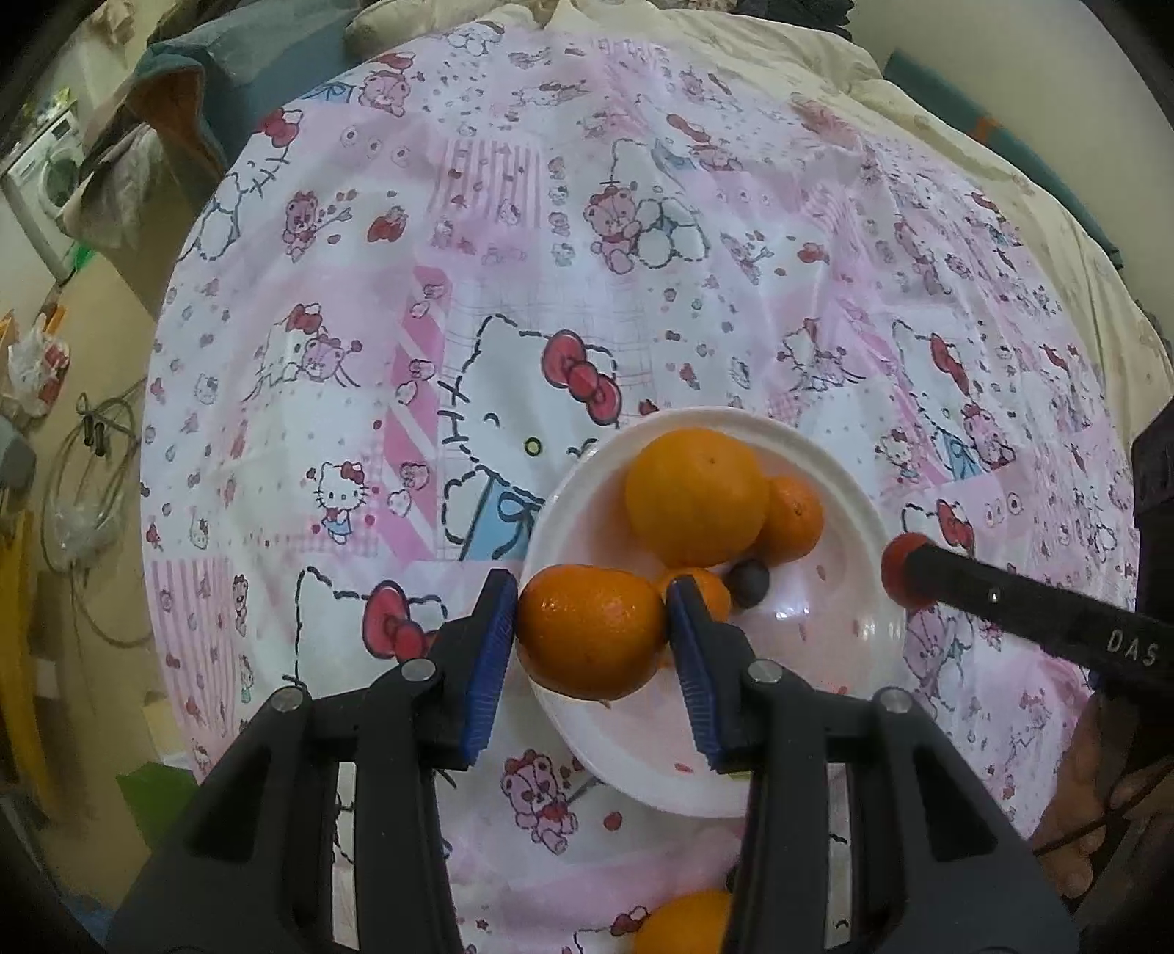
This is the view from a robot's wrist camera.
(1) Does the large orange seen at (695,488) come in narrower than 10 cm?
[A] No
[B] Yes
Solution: B
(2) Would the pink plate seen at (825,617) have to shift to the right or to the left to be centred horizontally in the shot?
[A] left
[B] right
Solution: A
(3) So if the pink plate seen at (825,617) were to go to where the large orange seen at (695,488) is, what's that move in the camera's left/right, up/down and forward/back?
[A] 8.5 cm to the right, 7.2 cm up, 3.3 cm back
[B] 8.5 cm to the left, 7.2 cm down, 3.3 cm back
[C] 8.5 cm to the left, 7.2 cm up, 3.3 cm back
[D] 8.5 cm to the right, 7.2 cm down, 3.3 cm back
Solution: C
